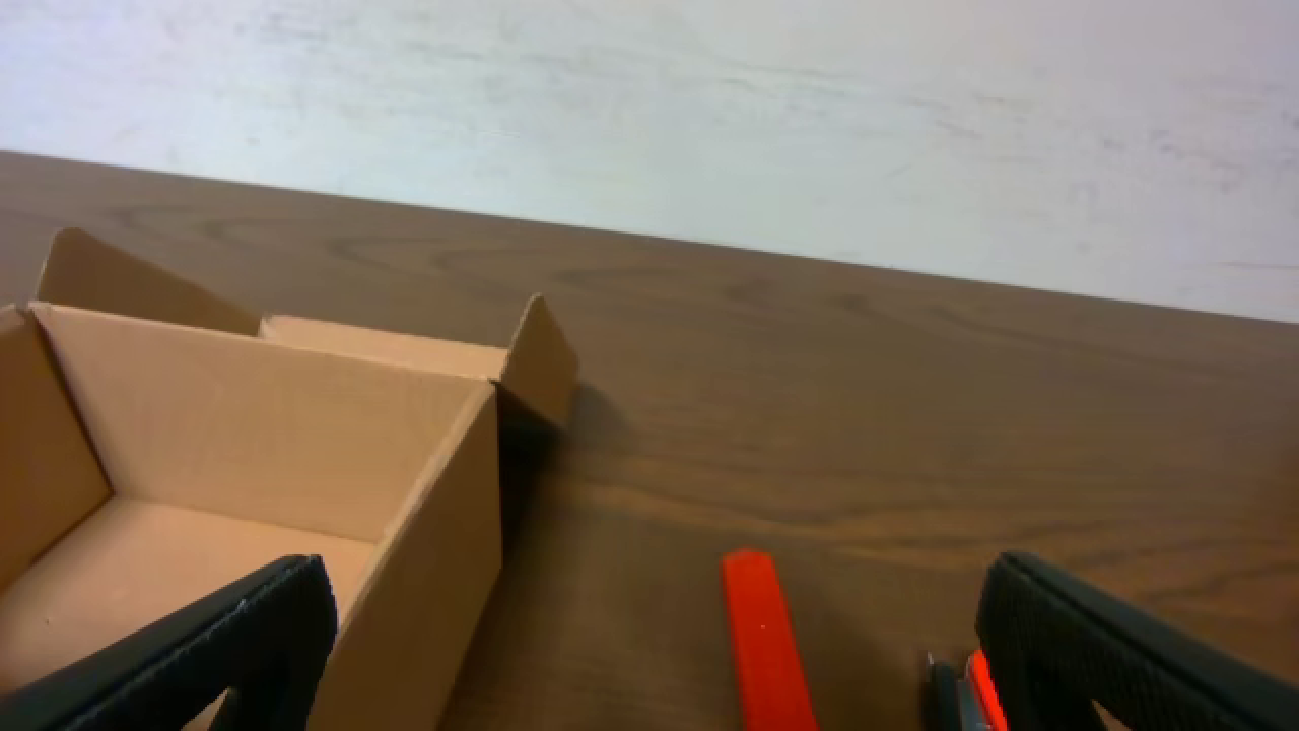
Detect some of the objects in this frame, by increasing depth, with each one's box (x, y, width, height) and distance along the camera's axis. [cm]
- red bar: [723, 550, 95, 181], 24.4 cm
- cardboard box: [0, 229, 576, 500], 28.0 cm

